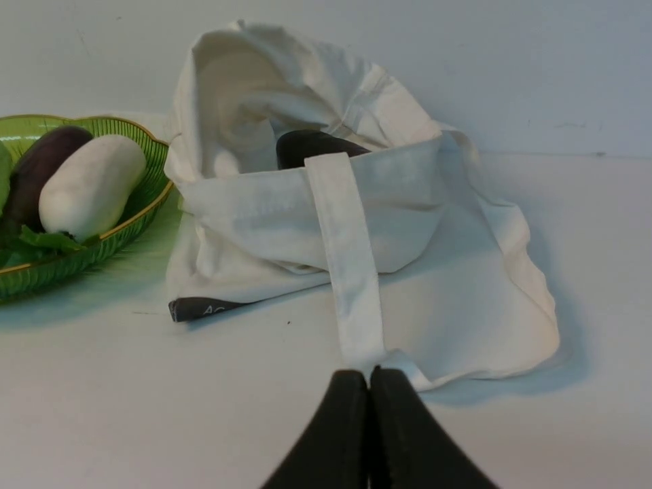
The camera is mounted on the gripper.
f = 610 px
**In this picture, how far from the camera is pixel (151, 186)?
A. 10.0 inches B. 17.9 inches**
B. 17.9 inches

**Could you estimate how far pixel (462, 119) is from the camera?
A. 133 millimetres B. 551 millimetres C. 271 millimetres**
B. 551 millimetres

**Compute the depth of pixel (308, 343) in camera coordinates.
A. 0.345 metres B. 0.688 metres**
A. 0.345 metres

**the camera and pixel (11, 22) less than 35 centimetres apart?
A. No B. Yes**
A. No

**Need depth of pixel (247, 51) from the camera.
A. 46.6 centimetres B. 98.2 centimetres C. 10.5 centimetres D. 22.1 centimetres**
A. 46.6 centimetres

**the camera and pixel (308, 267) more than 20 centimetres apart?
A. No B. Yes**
B. Yes

